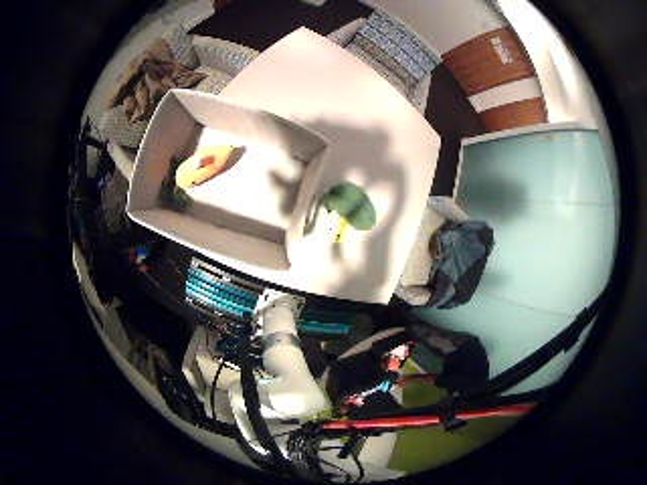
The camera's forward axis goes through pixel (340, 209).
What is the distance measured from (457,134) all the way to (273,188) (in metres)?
3.446

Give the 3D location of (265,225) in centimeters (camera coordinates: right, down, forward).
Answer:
(-18.4, 4.7, 33.6)

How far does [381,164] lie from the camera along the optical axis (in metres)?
0.488

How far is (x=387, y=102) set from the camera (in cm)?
50.0

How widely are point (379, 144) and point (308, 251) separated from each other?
40.7 cm

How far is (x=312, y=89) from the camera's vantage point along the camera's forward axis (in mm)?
380

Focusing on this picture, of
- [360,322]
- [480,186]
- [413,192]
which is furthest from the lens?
[480,186]

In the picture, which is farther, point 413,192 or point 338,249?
point 413,192

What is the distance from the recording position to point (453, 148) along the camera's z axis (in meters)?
2.229

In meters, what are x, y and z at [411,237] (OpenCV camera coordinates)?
(0.273, 0.126, 0.561)

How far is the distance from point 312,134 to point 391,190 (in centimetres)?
36.2

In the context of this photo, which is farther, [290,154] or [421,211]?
[421,211]

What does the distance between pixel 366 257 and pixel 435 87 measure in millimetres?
3487

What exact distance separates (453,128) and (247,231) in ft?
11.316

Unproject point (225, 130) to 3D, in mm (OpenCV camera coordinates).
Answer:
(-279, -179, 276)

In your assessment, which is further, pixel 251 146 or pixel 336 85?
pixel 336 85

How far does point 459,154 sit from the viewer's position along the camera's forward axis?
2.278 meters

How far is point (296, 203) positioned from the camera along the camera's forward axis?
34.9 cm

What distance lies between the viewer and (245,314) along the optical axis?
35.3 centimetres

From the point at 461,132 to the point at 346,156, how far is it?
3381 millimetres

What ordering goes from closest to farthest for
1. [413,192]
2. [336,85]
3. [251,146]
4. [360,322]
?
[251,146], [336,85], [413,192], [360,322]

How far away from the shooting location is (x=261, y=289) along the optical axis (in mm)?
375

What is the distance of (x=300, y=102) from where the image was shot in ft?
1.208
